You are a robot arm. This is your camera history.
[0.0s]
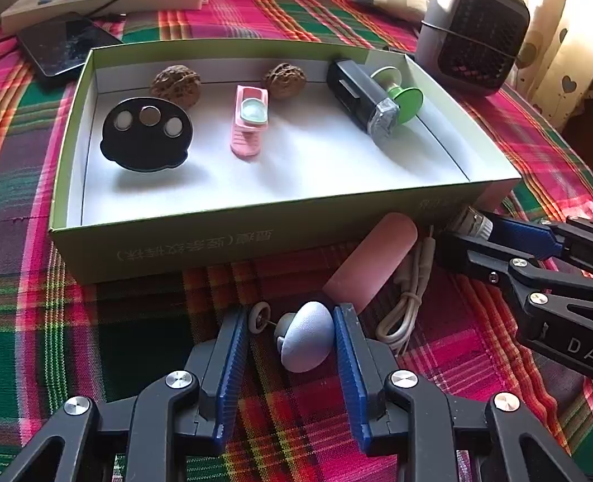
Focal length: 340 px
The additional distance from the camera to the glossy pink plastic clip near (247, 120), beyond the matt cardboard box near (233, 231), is 4.1 cm.
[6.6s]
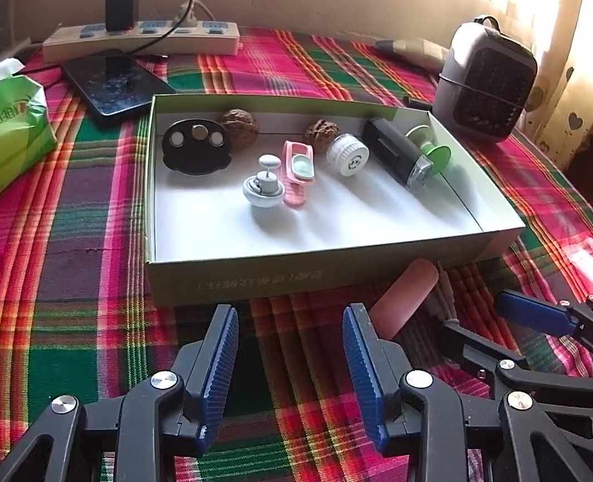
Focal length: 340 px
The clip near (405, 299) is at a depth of 16.2 cm.
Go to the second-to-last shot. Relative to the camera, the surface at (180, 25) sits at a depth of 26.5 cm.
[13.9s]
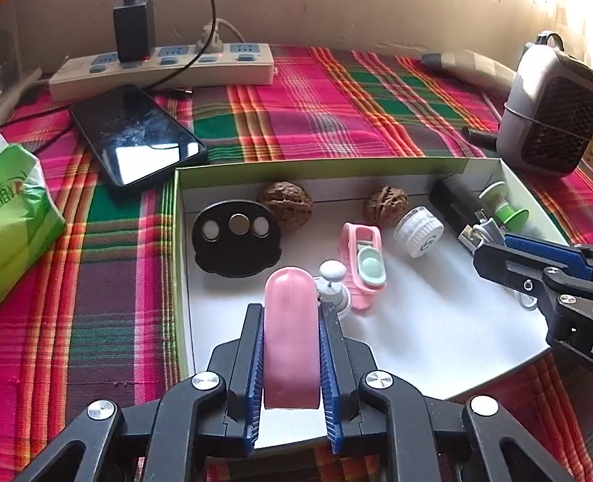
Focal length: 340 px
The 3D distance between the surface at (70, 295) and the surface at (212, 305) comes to 8.2 cm.
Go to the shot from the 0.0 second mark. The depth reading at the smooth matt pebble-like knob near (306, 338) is 10.8 cm.
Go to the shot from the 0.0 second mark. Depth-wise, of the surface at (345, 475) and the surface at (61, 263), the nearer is the surface at (345, 475).
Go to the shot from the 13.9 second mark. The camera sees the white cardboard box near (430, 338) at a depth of 16.9 cm.
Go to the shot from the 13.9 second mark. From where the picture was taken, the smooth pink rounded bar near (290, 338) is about 10.4 cm away.
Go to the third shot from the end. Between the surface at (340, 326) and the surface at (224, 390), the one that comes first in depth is the surface at (224, 390).
